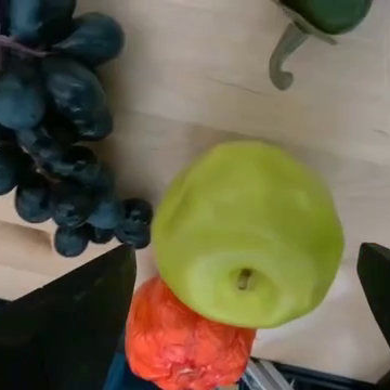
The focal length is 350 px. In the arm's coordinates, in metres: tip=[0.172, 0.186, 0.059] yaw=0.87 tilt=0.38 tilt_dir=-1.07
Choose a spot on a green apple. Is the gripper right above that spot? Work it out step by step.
Green apple: pixel (246, 232)
Spot straight below the gripper: (247, 242)
Offset right in the image: about -0.001 m
Offset up in the image: about 0.002 m
Image right, in the arm's axes = (cos(yaw), sin(yaw)) = (cos(0.87), sin(0.87)) = (0.645, 0.764)
Image up, in the arm's axes = (-sin(yaw), cos(yaw)) = (-0.764, 0.645)
Move = offset right * image right + offset up * image up = -0.001 * (0.645, 0.764) + 0.002 * (-0.764, 0.645) = (-0.002, 0.001) m
Goal = tip + move = (0.172, 0.186) + (-0.002, 0.001) = (0.170, 0.187) m
Length of the move = sqrt((-0.002)^2 + 0.001^2) = 0.002 m
Lined up (within 0.02 m)? 0.002 < 0.02, so yes
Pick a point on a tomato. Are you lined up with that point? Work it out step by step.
Tomato: pixel (191, 341)
Spot straight below the gripper: (247, 242)
Offset right in the image: about -0.023 m
Offset up in the image: about -0.089 m
Image right, in the arm's axes = (cos(yaw), sin(yaw)) = (cos(0.87), sin(0.87)) = (0.645, 0.764)
Image up, in the arm's axes = (-sin(yaw), cos(yaw)) = (-0.764, 0.645)
Move = offset right * image right + offset up * image up = -0.023 * (0.645, 0.764) + (-0.089) * (-0.764, 0.645) = (0.053, -0.075) m
Goal = tip + move = (0.172, 0.186) + (0.053, -0.075) = (0.225, 0.111) m
Length of the move = sqrt(0.053^2 + (-0.075)^2) = 0.092 m
Lined up (within 0.02 m)? 0.092 >= 0.02, so no
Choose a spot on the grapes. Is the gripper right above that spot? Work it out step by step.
Grapes: pixel (28, 99)
Spot straight below the gripper: (247, 242)
Offset right in the image: about -0.074 m
Offset up in the image: about 0.035 m
Image right, in the arm's axes = (cos(yaw), sin(yaw)) = (cos(0.87), sin(0.87)) = (0.645, 0.764)
Image up, in the arm's axes = (-sin(yaw), cos(yaw)) = (-0.764, 0.645)
Move = offset right * image right + offset up * image up = -0.074 * (0.645, 0.764) + 0.035 * (-0.764, 0.645) = (-0.074, -0.034) m
Goal = tip + move = (0.172, 0.186) + (-0.074, -0.034) = (0.098, 0.152) m
Length of the move = sqrt((-0.074)^2 + (-0.034)^2) = 0.081 m
Lined up (within 0.02 m)? 0.081 >= 0.02, so no
